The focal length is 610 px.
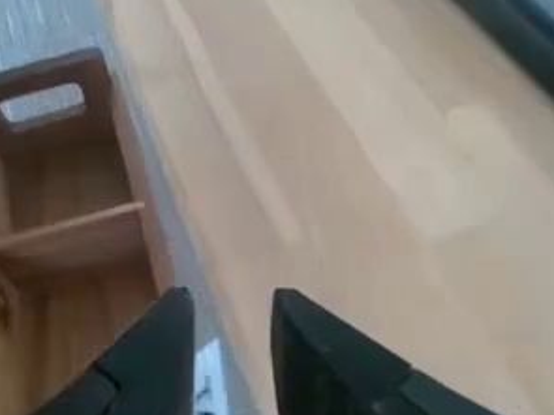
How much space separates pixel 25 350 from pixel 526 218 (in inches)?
8.84

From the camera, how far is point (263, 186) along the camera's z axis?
12.05 inches

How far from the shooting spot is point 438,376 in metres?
0.249

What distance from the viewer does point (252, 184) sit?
0.307 m

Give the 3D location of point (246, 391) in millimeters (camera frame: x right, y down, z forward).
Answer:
(-12, 73, 243)

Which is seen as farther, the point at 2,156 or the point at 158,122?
the point at 158,122

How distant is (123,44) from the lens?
0.373 meters

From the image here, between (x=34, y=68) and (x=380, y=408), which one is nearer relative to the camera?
(x=380, y=408)

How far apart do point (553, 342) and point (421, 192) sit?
85 mm

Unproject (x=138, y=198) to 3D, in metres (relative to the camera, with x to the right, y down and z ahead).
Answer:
(-0.057, -0.004, 0.247)

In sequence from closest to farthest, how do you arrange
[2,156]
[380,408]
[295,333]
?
[380,408]
[295,333]
[2,156]

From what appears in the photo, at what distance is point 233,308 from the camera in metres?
0.266

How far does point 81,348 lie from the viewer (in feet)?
0.799

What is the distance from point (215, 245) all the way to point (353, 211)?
0.218 feet

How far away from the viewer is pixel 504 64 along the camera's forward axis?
1.141 ft

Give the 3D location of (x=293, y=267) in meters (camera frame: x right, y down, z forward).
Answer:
(0.006, 0.027, 0.279)

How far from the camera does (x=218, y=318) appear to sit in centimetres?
26.3

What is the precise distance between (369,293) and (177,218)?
95 mm

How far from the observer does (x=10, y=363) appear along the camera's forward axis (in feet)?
0.708

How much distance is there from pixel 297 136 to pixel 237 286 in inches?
3.65

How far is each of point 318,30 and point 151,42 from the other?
3.94 inches

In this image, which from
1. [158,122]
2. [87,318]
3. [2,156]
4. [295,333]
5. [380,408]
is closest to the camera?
[380,408]

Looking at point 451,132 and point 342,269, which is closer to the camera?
point 342,269
